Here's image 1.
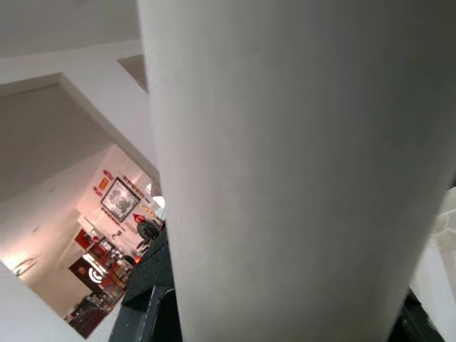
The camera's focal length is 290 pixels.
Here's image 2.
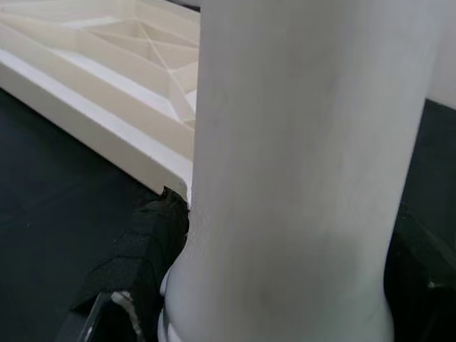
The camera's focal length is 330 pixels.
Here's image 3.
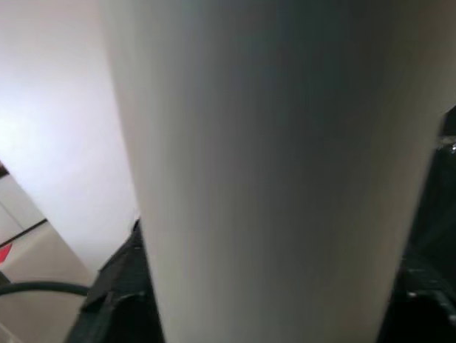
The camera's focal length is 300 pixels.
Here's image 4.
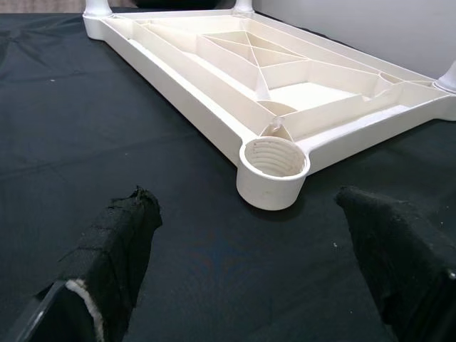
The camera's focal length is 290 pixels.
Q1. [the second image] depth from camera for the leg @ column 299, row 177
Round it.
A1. 2 inches

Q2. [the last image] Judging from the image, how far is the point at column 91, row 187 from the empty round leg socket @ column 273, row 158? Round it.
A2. 5 inches

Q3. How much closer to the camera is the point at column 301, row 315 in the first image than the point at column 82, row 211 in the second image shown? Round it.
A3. 7 inches

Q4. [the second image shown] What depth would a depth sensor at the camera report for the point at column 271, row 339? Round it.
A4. 2 inches

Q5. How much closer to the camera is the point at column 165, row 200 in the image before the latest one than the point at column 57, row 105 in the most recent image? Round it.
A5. 10 inches

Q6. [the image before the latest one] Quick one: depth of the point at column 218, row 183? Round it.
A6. 2 inches

